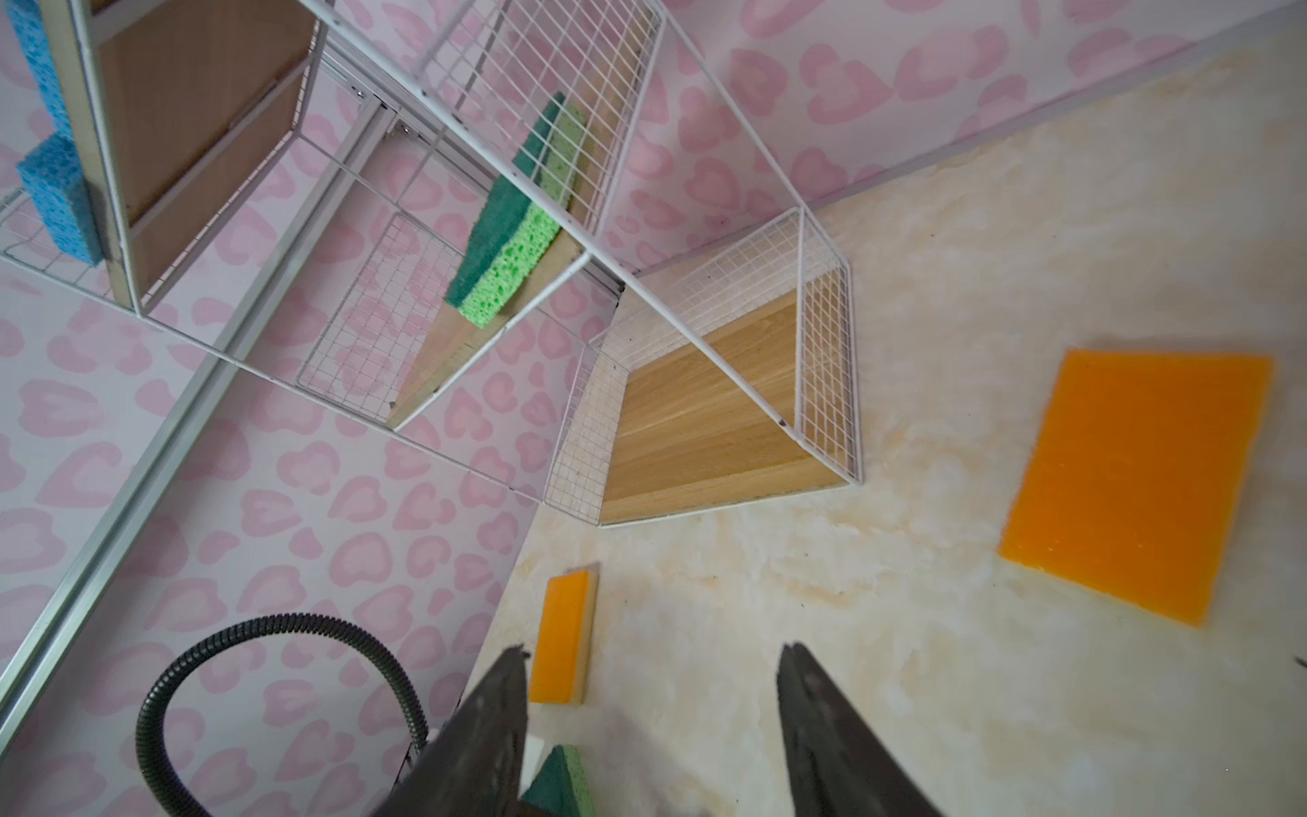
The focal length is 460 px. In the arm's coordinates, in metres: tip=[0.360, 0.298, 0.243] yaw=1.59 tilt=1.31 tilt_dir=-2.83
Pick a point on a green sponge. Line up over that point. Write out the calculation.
Green sponge: at (514, 231)
Spot straight below the gripper: (1003, 757)
Offset right in the picture ≈ -0.034 m
Offset up in the picture ≈ 0.156 m
Picture right, in the arm's axes = (cos(yaw), sin(yaw)) = (cos(1.59), sin(1.59)) = (-0.019, 1.000)
Picture up, in the arm's axes = (-sin(yaw), cos(yaw)) = (-1.000, -0.019)
Move = offset right * picture right + offset up * picture up = -0.034 * (-0.019, 1.000) + 0.156 * (-1.000, -0.019) = (-0.155, -0.037) m
New position = tip + move = (0.360, 0.298) + (-0.155, -0.037) = (0.205, 0.261) m
Distance to move = sqrt((-0.155)^2 + (-0.037)^2) = 0.159 m
Already lined up (within 0.02 m)? 0.159 >= 0.02, so no
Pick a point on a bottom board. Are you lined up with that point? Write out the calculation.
Bottom board: at (701, 452)
Spot straight below the gripper: (1003, 757)
Offset right in the picture ≈ -0.147 m
Offset up in the picture ≈ 0.232 m
Picture right, in the arm's axes = (cos(yaw), sin(yaw)) = (cos(1.59), sin(1.59)) = (-0.019, 1.000)
Picture up, in the arm's axes = (-sin(yaw), cos(yaw)) = (-1.000, -0.019)
Move = offset right * picture right + offset up * picture up = -0.147 * (-0.019, 1.000) + 0.232 * (-1.000, -0.019) = (-0.229, -0.151) m
New position = tip + move = (0.360, 0.298) + (-0.229, -0.151) = (0.131, 0.147) m
Distance to move = sqrt((-0.229)^2 + (-0.151)^2) = 0.274 m
Lined up (within 0.02 m)? 0.274 >= 0.02, so no
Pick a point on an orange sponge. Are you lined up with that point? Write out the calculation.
Orange sponge: at (1123, 508)
Spot straight below the gripper: (1003, 757)
Offset right in the picture ≈ 0.091 m
Offset up in the picture ≈ 0.078 m
Picture right, in the arm's axes = (cos(yaw), sin(yaw)) = (cos(1.59), sin(1.59)) = (-0.019, 1.000)
Picture up, in the arm's axes = (-sin(yaw), cos(yaw)) = (-1.000, -0.019)
Move = offset right * picture right + offset up * picture up = 0.091 * (-0.019, 1.000) + 0.078 * (-1.000, -0.019) = (-0.080, 0.090) m
New position = tip + move = (0.360, 0.298) + (-0.080, 0.090) = (0.280, 0.388) m
Distance to move = sqrt((-0.080)^2 + 0.090^2) = 0.120 m
Lined up (within 0.02 m)? 0.120 >= 0.02, so no
